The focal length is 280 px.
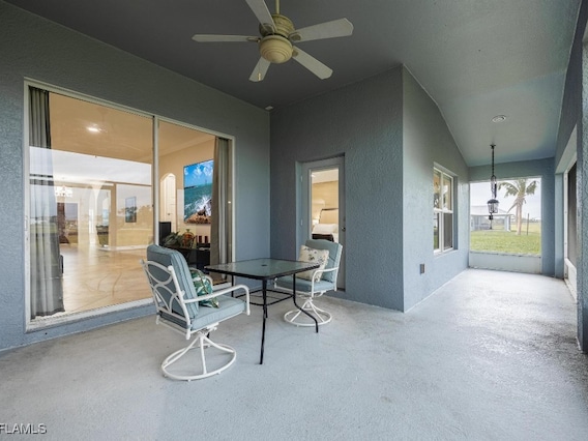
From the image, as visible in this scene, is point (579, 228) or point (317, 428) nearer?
point (317, 428)

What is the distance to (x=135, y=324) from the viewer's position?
312 centimetres

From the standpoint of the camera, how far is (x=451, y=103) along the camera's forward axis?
4.32 metres

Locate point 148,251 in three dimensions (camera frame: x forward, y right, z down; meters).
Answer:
(2.08, -1.05, 0.22)

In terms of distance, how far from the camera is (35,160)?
282 cm

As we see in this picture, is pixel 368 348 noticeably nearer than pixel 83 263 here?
Yes

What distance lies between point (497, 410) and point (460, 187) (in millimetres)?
5438

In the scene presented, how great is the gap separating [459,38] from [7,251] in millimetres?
4705

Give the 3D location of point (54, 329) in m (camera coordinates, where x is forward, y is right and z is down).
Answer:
(2.81, -2.29, 1.05)

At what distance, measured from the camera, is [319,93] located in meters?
4.20

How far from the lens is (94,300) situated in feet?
10.7

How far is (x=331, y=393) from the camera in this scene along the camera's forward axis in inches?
71.5

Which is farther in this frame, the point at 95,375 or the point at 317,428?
the point at 95,375

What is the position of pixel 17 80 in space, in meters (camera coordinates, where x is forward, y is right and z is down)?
(2.63, -2.47, -1.25)

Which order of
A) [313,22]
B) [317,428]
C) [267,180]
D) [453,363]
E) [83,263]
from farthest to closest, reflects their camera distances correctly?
[267,180] → [83,263] → [313,22] → [453,363] → [317,428]

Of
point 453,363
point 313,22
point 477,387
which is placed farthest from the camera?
point 313,22

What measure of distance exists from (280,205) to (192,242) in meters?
1.65

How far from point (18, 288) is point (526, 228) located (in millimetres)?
8695

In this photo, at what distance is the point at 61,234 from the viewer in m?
3.04

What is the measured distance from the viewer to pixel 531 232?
619cm

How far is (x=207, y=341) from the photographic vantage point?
2321 millimetres

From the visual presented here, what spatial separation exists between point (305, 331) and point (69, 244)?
271cm

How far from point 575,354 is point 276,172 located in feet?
13.6
